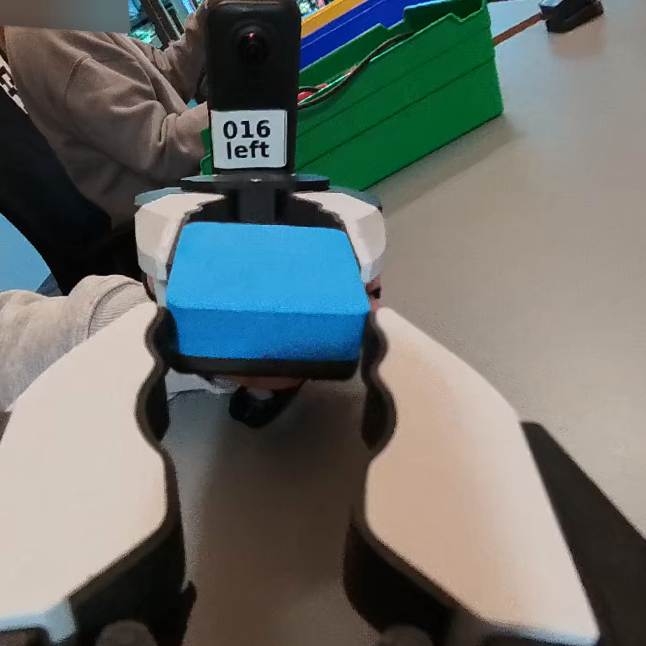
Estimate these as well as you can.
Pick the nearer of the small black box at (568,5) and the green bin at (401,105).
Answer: green bin
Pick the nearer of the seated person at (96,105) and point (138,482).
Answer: point (138,482)
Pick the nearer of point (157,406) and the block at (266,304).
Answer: point (157,406)
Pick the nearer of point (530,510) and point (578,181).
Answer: point (530,510)
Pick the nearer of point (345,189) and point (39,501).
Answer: point (39,501)
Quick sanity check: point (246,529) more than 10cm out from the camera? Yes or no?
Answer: yes
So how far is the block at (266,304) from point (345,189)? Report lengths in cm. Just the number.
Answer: 14.3
